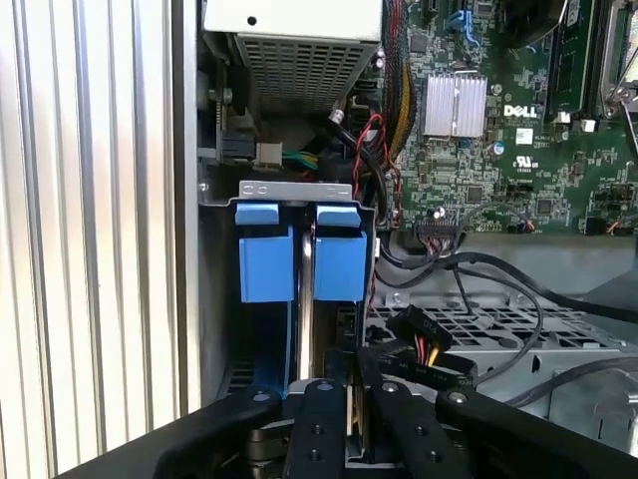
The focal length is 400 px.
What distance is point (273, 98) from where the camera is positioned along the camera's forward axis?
232 mm

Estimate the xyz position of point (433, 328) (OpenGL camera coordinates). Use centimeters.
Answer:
(4.8, -3.6, -16.7)

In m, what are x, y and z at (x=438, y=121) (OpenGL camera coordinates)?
(0.085, 0.089, -0.284)

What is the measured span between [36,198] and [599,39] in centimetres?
43.3

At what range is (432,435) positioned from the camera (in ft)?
0.278

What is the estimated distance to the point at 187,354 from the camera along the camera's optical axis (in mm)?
151

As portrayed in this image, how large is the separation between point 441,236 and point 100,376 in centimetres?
29.8

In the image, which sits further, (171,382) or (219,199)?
(171,382)

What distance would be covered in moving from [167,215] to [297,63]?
18.7 centimetres

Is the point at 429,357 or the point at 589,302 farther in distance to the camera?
the point at 589,302

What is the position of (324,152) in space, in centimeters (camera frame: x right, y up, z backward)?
(0.3, 6.5, -27.9)

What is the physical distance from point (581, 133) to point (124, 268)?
37.2 cm

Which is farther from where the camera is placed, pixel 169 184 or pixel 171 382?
pixel 171 382

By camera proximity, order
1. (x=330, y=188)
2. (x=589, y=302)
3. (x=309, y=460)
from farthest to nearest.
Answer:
(x=589, y=302)
(x=330, y=188)
(x=309, y=460)

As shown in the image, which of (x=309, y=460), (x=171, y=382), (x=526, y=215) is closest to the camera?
(x=309, y=460)

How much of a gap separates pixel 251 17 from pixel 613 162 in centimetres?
30.7

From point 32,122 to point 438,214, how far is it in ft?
1.006

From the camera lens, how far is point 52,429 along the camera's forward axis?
326 mm

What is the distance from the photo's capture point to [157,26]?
0.286m

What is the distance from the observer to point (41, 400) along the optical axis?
1.054ft

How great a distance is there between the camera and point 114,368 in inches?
12.70

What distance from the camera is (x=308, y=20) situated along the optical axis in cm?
13.7

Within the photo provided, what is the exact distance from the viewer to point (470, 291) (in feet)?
1.057
